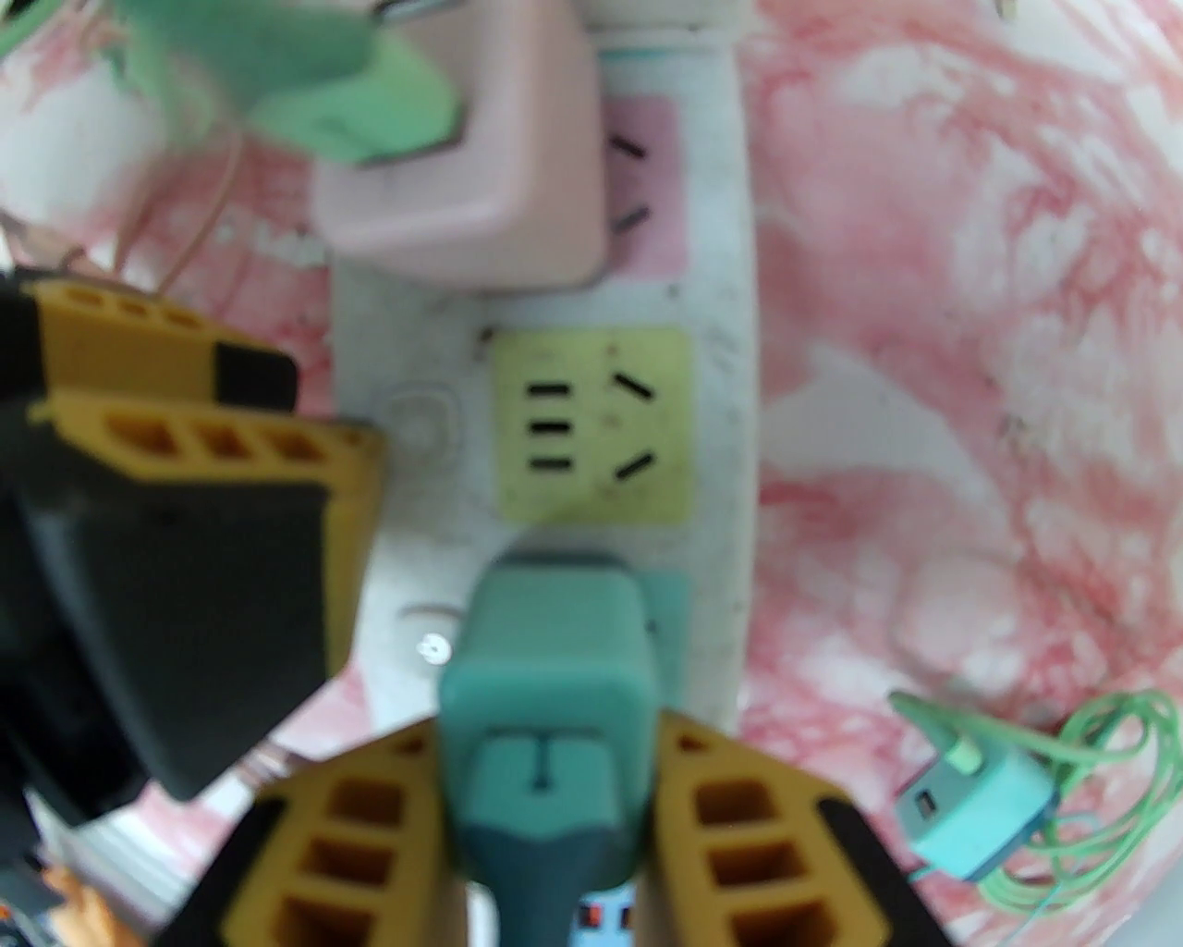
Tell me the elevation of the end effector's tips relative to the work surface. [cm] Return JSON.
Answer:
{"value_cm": 5.3}
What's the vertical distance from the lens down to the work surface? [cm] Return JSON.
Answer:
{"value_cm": 13.4}
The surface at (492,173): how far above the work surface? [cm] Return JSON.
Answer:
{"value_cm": 8.1}
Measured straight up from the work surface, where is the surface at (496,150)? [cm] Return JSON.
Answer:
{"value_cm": 8.1}
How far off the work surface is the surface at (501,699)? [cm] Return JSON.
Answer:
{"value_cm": 7.6}
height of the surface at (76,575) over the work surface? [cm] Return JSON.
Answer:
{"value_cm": 10.0}
